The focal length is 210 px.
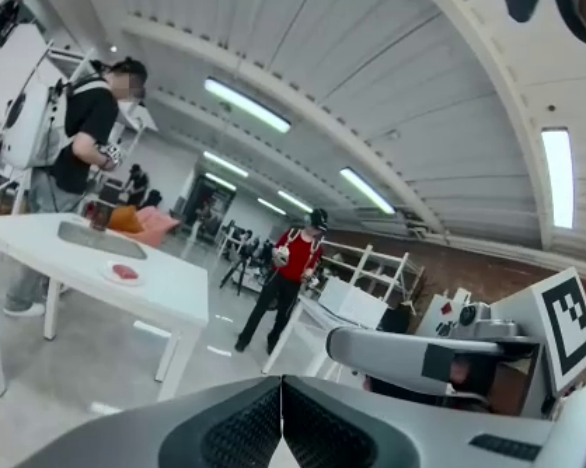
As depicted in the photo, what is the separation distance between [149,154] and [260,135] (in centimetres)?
292.7

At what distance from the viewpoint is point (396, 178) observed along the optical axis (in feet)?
10.303

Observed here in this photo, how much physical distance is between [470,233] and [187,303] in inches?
181.08

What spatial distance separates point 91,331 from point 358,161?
3861 mm

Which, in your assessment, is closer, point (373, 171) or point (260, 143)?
point (373, 171)

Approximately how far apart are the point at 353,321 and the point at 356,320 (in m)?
0.026

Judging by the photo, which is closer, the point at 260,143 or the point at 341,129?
the point at 341,129

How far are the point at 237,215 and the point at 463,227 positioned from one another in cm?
487.2

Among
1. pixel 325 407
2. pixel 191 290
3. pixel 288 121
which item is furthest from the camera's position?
pixel 288 121

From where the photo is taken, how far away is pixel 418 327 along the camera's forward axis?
2.674 metres

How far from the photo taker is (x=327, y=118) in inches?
104.14

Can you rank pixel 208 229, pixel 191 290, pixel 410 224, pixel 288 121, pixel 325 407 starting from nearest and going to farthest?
pixel 325 407 < pixel 191 290 < pixel 288 121 < pixel 410 224 < pixel 208 229

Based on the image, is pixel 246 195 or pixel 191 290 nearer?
pixel 191 290

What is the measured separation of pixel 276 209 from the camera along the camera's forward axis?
549.6cm

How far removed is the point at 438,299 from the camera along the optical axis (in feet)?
8.896

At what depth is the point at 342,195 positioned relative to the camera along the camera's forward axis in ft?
16.340

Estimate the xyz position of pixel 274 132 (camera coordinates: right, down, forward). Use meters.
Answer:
(-0.326, -1.854, 3.760)

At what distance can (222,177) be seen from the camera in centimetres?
516.3

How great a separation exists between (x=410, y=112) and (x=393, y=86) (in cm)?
36.2

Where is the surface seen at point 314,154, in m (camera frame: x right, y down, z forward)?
(0.401, -1.463, 3.885)

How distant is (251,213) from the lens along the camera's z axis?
5.344m

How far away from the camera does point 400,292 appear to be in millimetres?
3629

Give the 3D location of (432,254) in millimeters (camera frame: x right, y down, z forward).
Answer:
(2658, 312, 3671)
